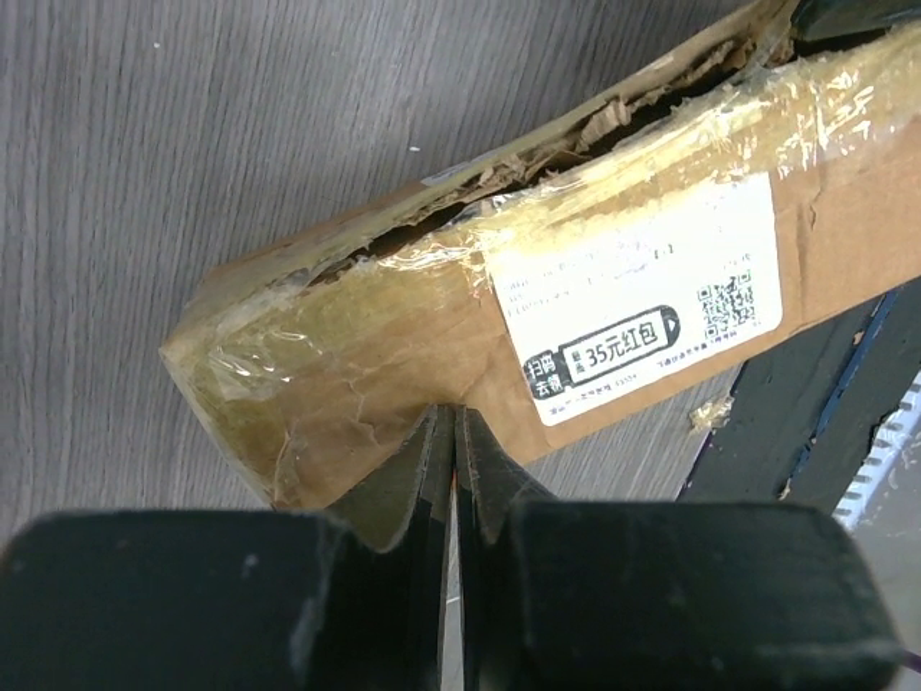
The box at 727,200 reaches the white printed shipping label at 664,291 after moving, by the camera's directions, 14 millimeters left, 22 millimeters down and 6 millimeters forward.
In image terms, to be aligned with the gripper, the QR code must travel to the left.
